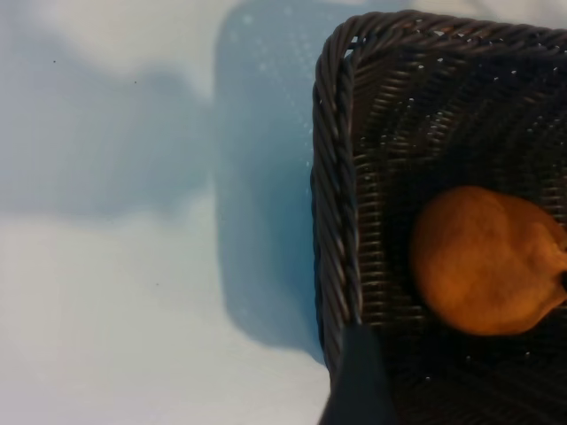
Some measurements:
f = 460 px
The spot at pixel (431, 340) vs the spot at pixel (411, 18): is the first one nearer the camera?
no

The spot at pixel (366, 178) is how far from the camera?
11.2 in

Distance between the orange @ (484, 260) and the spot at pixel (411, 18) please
4.9 in

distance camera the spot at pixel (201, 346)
10.0 in

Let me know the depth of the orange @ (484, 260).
9.3 in

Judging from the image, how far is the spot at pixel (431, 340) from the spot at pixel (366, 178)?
4.2 in

